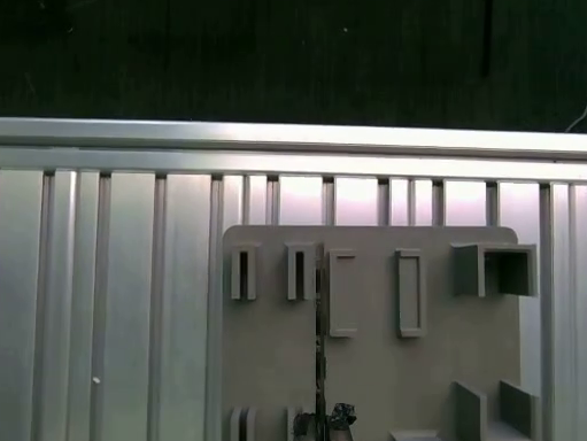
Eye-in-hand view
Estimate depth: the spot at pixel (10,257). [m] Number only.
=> 0.313
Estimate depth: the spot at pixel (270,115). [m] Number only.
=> 1.151
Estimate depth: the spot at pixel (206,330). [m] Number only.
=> 0.312
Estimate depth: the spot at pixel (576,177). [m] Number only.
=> 0.333
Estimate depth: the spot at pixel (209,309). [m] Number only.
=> 0.313
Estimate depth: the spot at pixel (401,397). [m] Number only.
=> 0.306
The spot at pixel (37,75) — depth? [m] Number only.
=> 1.140
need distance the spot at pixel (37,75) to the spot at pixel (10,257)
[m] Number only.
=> 1.015
